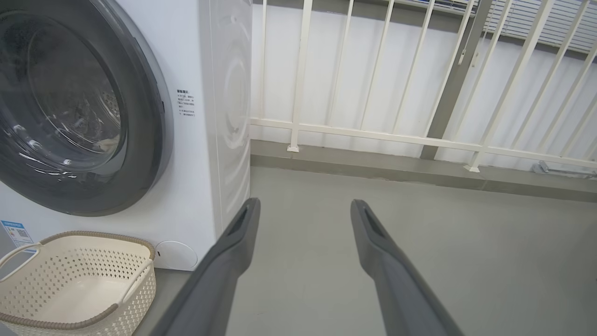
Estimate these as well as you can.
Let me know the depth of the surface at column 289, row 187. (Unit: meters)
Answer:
1.081 meters
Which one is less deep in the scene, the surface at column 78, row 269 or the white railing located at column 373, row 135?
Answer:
the surface at column 78, row 269
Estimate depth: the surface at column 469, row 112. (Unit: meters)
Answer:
1.253 meters
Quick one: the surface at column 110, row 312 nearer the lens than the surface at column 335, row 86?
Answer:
yes
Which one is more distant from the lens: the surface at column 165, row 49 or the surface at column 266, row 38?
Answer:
the surface at column 266, row 38
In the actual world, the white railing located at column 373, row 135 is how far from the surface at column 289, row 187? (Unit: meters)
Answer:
0.546 meters
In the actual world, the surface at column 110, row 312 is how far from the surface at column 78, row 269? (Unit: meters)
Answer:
0.279 meters
